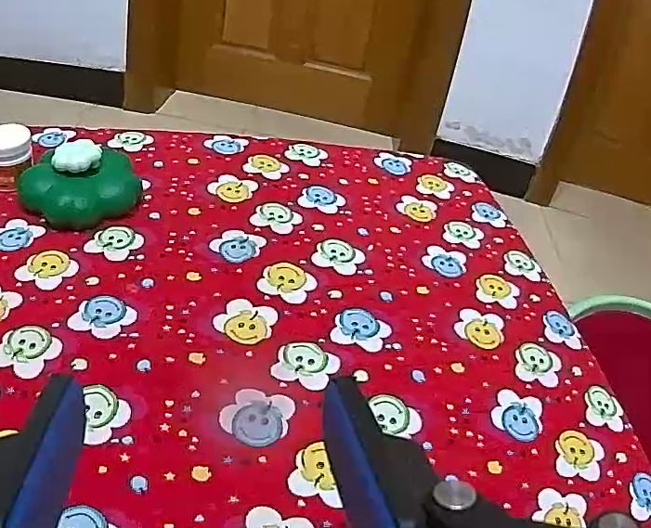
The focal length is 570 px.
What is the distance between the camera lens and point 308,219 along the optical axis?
1.455 ft

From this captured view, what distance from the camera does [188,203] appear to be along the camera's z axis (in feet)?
1.41

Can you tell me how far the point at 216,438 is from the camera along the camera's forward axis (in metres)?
0.28

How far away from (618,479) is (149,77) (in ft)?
5.62

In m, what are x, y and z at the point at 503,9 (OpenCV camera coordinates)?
(0.525, -0.688, 1.431)

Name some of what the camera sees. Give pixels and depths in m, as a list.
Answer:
- white-lidded jar (8, 152): 0.377 m
- red smiley-flower cloth (180, 296): 0.350 m
- green flower-shaped container (83, 185): 0.384 m

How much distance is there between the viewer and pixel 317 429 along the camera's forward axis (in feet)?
0.96

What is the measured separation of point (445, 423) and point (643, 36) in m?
1.86

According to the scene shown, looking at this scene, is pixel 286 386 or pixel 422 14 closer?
pixel 286 386

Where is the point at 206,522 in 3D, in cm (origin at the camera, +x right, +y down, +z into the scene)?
(-5.0, 11.9, 23.8)

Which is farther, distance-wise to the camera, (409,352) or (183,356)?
(409,352)

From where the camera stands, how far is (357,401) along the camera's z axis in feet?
0.37

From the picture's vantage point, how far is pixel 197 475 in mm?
256

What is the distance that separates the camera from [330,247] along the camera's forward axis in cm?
42.2

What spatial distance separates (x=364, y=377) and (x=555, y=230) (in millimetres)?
1530

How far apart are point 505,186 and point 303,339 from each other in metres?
1.57

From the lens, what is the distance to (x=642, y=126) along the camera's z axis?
181.9 centimetres

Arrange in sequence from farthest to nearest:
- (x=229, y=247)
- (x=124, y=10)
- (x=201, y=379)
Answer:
(x=124, y=10)
(x=229, y=247)
(x=201, y=379)
